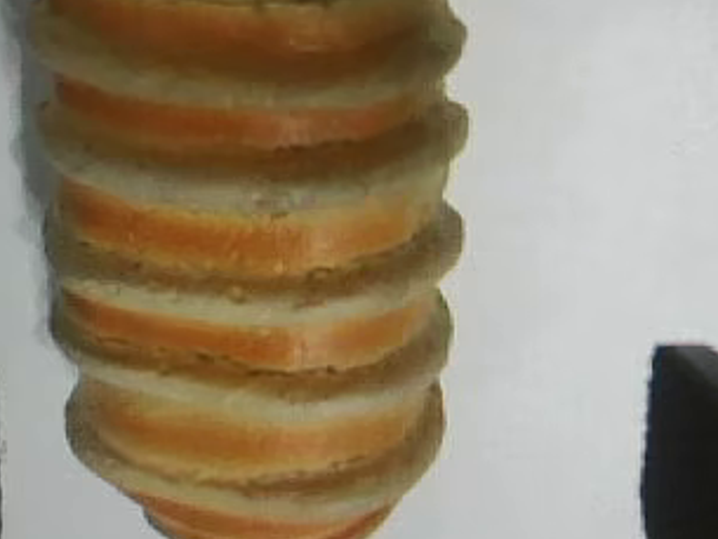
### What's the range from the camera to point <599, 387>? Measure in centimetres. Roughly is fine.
24 centimetres.

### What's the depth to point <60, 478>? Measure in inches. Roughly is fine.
Point <60, 478> sits about 9 inches away.

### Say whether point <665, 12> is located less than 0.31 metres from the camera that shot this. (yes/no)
Yes.

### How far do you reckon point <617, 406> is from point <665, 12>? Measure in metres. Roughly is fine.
Approximately 0.08 metres.

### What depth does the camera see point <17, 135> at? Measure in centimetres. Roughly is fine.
About 21 centimetres.

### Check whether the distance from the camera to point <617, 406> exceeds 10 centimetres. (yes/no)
Yes.

